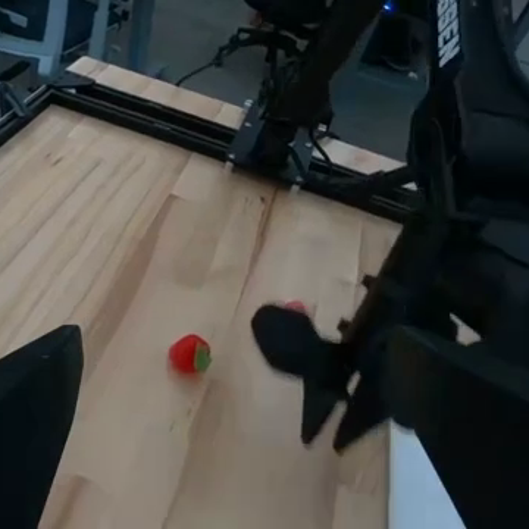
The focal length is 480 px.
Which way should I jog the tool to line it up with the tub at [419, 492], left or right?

Right.

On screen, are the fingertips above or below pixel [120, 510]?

Above.

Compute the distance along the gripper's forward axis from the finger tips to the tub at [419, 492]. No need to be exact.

About 10 inches.

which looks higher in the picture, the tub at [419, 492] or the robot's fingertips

The robot's fingertips.

